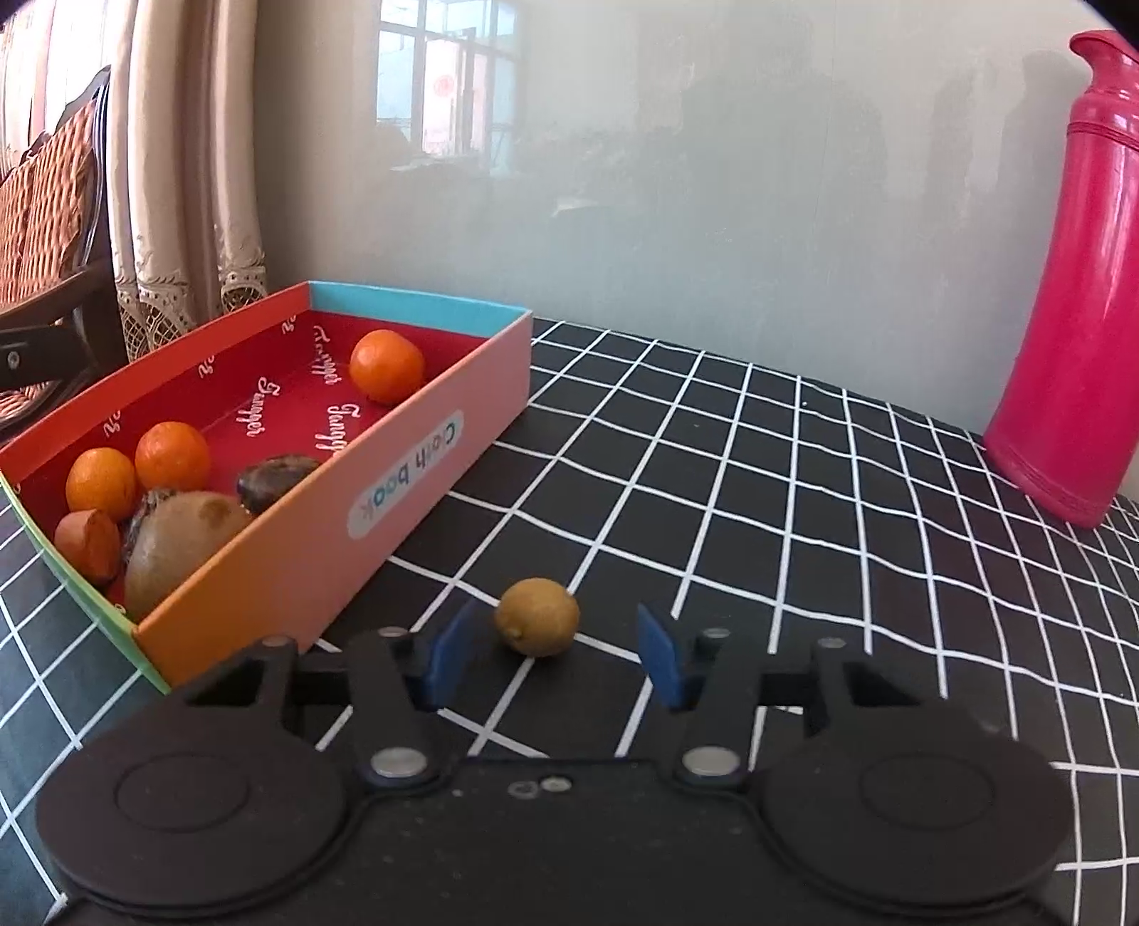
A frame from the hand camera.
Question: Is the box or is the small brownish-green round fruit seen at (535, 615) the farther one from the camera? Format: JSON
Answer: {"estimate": "box"}

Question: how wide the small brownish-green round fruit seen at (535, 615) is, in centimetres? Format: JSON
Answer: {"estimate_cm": 2.5}

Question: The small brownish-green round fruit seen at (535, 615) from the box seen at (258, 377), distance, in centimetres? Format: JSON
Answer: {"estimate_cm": 25.3}

